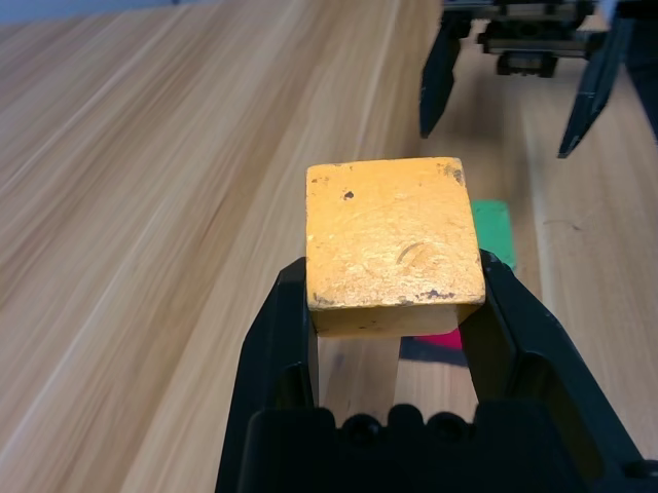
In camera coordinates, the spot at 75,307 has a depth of 298 mm.
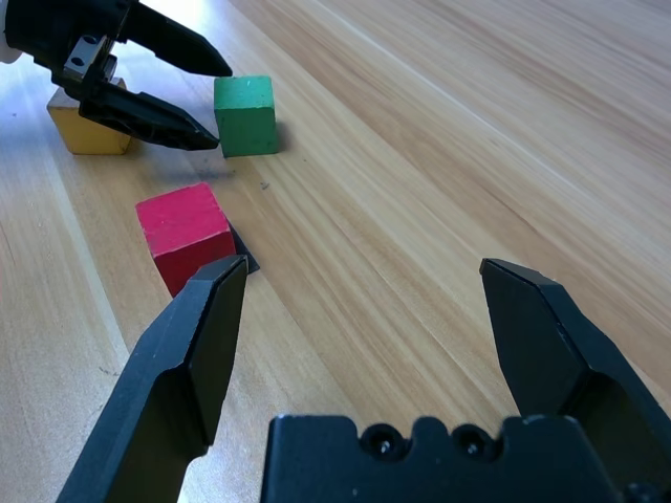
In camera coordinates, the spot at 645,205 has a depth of 278 mm.
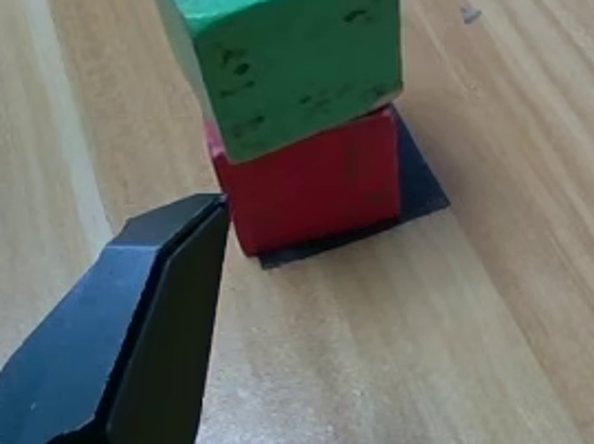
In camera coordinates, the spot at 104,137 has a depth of 245 mm.
